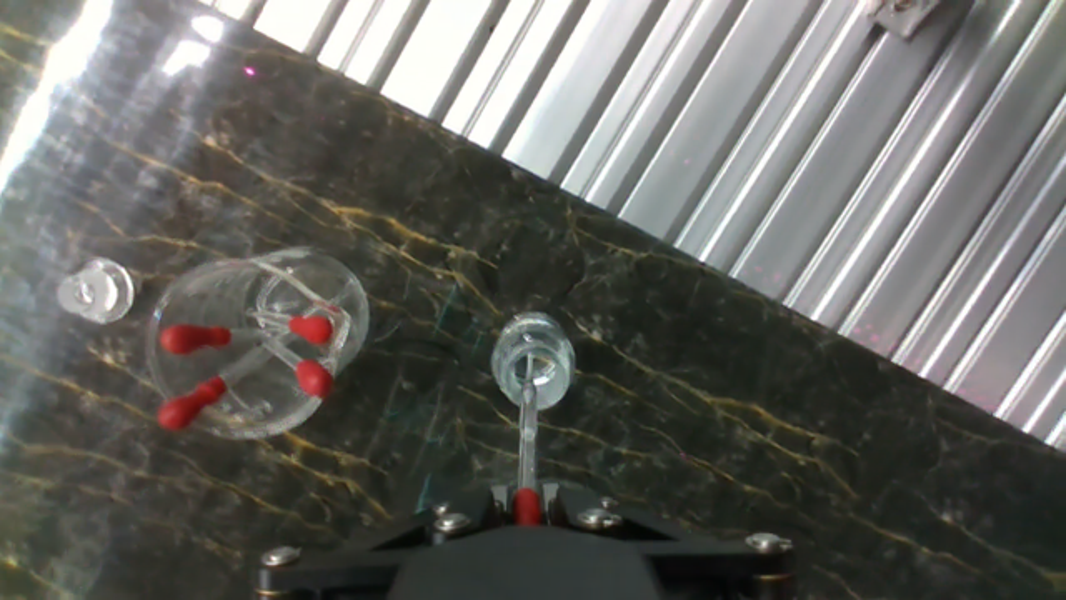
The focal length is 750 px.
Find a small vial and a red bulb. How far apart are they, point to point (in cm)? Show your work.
Small vial: pixel (94, 292), depth: about 46.7 cm
Red bulb: pixel (312, 327), depth: about 45.1 cm
Offset across the image: about 14.0 cm
Depth offset = 46.7 - 45.1 = 1.6 cm
Total distance = sqrt(offset across the image^2 + depth offset^2) = sqrt(14.0^2 + 1.6^2) = 14.1 cm
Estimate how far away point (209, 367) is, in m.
0.466
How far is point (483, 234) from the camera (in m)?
0.467
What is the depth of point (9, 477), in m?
0.479
